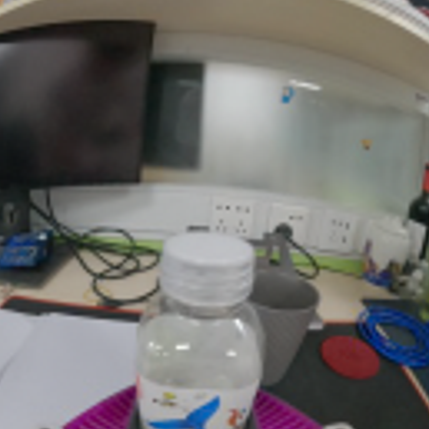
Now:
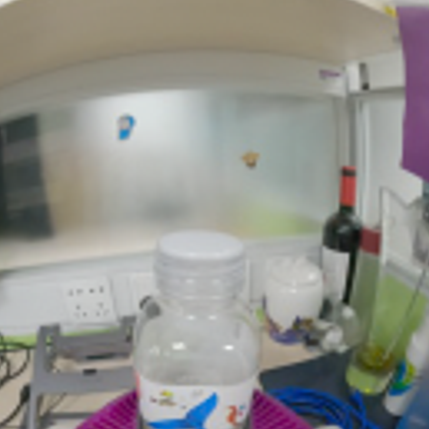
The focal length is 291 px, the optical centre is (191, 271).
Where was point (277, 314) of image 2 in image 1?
[377, 256]
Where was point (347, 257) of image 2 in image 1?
[424, 229]
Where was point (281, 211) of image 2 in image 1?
[380, 188]
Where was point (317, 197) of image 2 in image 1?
[405, 185]
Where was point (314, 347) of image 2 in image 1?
[395, 294]
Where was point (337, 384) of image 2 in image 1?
[415, 317]
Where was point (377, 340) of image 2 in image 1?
out of view
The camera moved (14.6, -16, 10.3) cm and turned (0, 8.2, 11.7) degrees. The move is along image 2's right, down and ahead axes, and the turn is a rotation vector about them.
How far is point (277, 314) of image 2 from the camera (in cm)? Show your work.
Match in image 1: (377, 256)
Lens distortion: too large to triangulate
Estimated depth ~ 42.1 cm
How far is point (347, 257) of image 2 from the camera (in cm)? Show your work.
Match in image 1: (424, 229)
Lens distortion: too large to triangulate
Estimated depth ~ 42.4 cm
